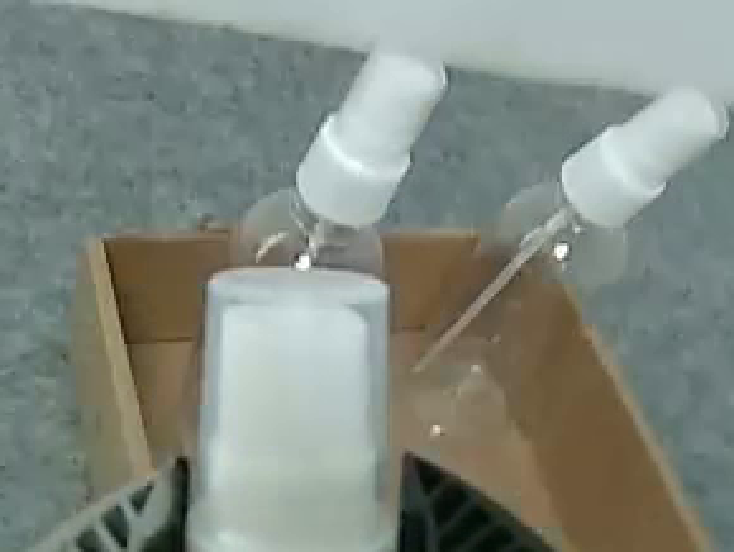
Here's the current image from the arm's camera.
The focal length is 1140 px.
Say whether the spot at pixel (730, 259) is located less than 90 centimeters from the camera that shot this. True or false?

true

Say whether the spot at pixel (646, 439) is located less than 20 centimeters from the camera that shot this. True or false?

false

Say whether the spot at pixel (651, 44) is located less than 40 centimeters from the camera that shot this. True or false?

false

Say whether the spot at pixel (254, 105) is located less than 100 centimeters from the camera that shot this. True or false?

true

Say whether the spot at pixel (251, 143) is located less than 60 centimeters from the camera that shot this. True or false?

true

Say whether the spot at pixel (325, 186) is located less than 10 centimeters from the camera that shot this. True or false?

false

